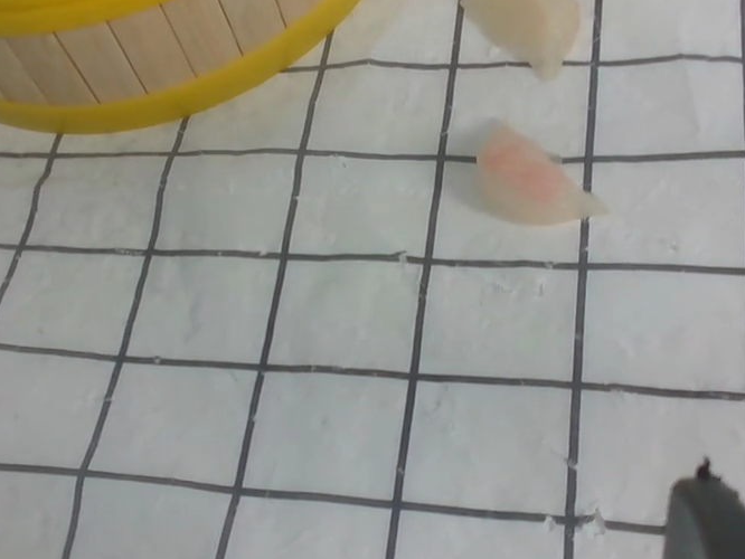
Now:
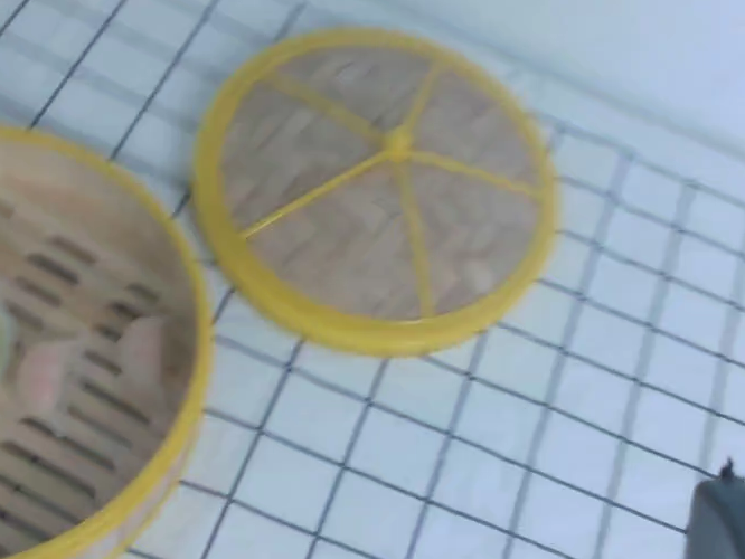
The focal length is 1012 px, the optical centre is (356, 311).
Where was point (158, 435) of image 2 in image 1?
out of view
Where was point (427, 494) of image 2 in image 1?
out of view
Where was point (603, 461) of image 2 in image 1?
out of view
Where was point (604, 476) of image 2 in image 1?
out of view
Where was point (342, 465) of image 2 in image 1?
out of view
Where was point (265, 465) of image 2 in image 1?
out of view
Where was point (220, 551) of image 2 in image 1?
out of view
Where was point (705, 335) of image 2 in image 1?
out of view
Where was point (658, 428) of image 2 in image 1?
out of view
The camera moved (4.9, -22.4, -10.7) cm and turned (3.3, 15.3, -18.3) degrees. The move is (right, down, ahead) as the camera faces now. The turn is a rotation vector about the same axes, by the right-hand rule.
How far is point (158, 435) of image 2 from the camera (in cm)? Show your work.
In image 1: out of view, so can't triangulate
Depth ≈ 47.3 cm
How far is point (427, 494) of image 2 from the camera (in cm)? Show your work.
In image 1: out of view, so can't triangulate
Depth ≈ 53.4 cm
